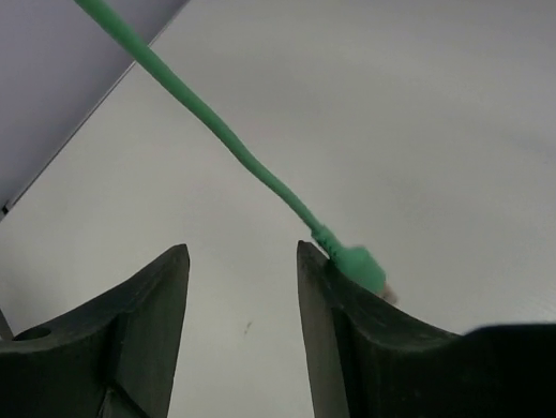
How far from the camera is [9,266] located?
53.1cm

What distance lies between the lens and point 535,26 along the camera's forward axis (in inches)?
14.61

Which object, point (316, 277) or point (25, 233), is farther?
point (25, 233)

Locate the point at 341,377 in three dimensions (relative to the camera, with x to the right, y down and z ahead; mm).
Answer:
(11, 30, 78)

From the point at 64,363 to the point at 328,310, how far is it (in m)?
0.052

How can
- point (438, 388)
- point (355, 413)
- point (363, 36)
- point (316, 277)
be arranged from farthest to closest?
point (363, 36) → point (316, 277) → point (355, 413) → point (438, 388)

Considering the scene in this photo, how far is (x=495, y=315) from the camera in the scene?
28.5 centimetres

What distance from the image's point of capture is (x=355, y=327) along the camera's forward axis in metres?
0.077

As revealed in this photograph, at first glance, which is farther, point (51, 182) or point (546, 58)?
point (51, 182)

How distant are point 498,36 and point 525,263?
213mm

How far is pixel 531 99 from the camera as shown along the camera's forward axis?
34.2cm

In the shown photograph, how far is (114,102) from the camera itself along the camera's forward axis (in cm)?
60.4

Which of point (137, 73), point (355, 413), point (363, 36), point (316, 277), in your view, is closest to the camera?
point (355, 413)

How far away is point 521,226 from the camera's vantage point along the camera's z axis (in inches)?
11.92

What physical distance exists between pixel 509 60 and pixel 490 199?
13.6 centimetres

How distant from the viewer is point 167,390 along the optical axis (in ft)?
0.380

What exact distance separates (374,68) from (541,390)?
0.430 meters

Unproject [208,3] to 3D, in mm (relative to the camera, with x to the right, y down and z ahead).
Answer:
(-104, -307, 618)

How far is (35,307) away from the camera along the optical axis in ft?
1.559

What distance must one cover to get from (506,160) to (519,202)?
3.7 centimetres

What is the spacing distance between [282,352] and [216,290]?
8.6 cm

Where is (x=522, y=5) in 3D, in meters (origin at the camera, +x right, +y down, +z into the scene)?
(0.222, -0.184, 0.387)

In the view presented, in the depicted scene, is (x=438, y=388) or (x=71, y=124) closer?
(x=438, y=388)
